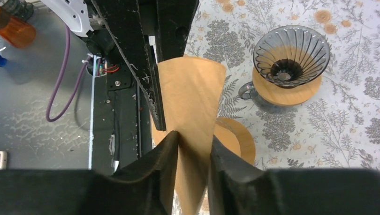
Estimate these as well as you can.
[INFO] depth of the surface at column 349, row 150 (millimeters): 409
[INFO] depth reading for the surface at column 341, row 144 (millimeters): 415
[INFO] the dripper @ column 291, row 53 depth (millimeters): 359
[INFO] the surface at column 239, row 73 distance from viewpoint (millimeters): 502
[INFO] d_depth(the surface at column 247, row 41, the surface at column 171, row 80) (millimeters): 404
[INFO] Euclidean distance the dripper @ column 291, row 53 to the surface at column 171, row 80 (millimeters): 316
